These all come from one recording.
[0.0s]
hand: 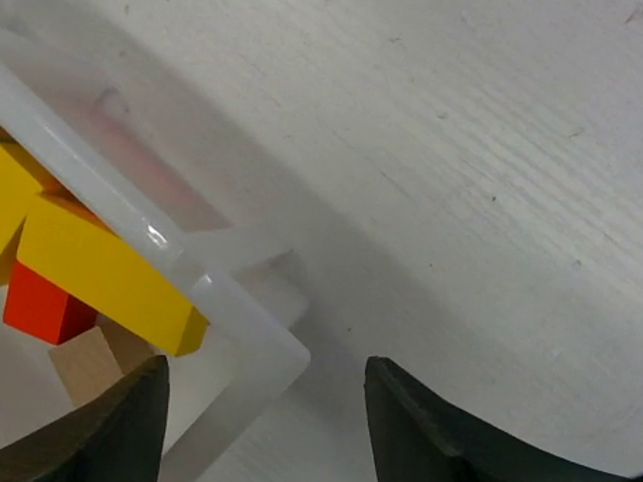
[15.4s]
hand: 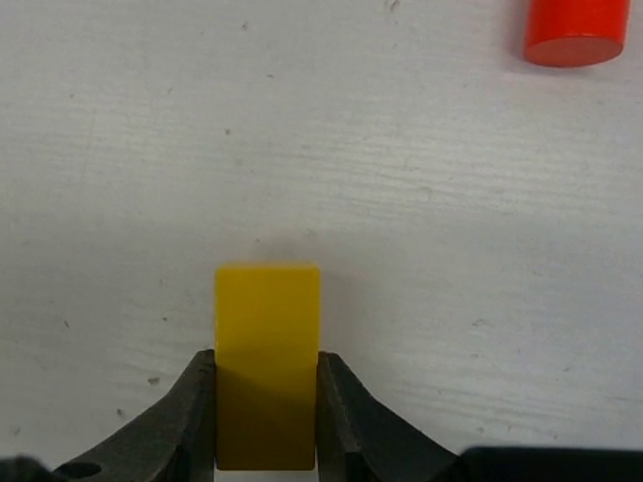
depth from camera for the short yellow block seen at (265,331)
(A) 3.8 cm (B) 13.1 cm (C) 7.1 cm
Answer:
(B) 13.1 cm
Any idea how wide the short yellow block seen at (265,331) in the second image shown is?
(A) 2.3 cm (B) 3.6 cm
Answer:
(A) 2.3 cm
